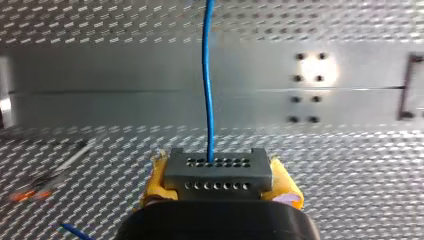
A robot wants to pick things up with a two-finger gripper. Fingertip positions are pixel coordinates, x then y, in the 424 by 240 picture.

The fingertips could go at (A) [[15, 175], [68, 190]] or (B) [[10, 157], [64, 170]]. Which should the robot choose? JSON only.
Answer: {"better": "A", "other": "slips"}

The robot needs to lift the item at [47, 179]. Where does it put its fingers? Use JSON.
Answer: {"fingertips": [[8, 185], [73, 179]]}

